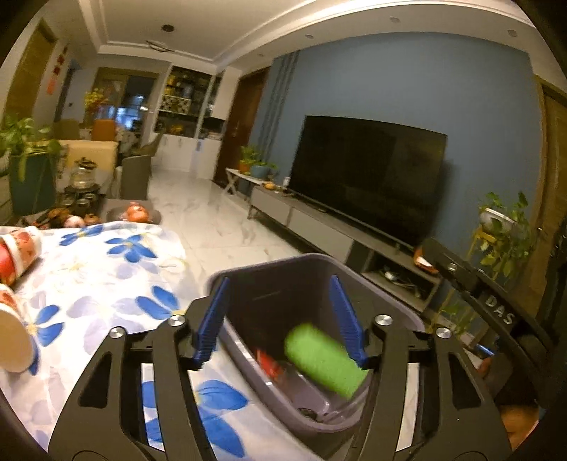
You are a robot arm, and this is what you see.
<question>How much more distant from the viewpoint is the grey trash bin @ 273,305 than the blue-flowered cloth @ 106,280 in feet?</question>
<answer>Approx. 0.4 ft</answer>
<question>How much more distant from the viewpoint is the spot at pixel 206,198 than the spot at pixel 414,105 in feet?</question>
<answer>Approx. 4.9 ft</answer>
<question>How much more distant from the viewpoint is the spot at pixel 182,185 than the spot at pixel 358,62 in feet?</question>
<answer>Approx. 4.9 ft</answer>
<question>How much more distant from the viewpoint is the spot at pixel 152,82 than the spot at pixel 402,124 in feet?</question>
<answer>Approx. 6.2 ft</answer>
